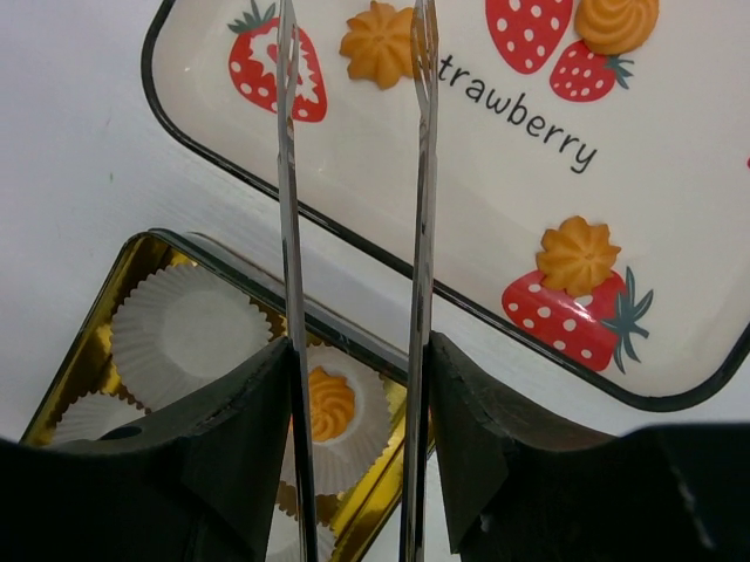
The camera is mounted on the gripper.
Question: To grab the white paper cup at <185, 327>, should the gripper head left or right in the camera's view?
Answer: left

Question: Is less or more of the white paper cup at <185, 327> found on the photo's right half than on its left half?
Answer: less

